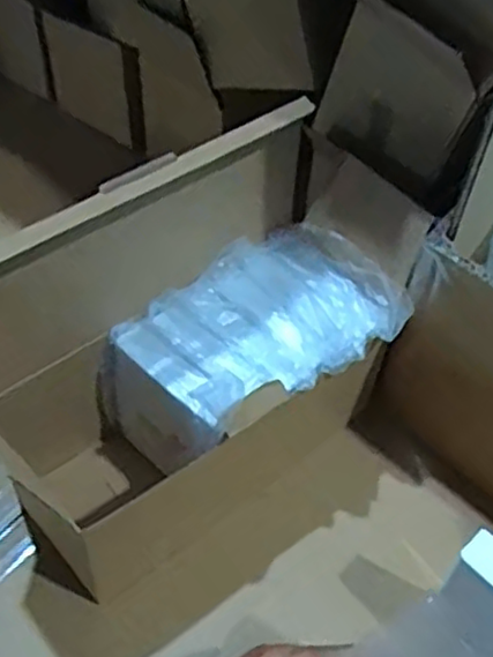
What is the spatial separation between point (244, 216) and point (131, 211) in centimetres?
8.3

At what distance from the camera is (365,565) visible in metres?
0.434

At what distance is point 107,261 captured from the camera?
1.250 ft

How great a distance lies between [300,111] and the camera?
400mm

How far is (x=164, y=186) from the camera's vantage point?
1.194 feet

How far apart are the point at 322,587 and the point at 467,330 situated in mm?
164

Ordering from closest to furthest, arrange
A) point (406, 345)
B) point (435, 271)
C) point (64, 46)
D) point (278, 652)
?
point (278, 652)
point (435, 271)
point (406, 345)
point (64, 46)

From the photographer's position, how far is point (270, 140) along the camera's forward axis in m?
0.398

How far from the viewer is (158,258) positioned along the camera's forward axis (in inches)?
15.93

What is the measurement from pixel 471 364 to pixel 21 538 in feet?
0.910

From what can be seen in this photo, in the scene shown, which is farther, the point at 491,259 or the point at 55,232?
the point at 491,259

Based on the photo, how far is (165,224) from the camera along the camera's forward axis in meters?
0.391

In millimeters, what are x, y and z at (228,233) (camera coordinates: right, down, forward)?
(-11, -52, 430)

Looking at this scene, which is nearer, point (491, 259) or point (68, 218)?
point (68, 218)

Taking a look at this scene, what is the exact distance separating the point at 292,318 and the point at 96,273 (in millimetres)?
113

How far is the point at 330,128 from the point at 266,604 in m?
0.293

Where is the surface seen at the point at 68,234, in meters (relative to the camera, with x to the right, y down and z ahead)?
(-0.080, -0.041, 0.345)

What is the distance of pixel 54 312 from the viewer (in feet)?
1.238

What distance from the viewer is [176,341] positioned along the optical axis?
411 mm

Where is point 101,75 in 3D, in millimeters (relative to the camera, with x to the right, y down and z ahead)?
(-132, -227, 709)

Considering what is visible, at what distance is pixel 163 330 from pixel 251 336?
48mm

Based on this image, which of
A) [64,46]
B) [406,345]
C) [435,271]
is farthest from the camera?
[64,46]

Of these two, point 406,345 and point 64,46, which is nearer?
point 406,345
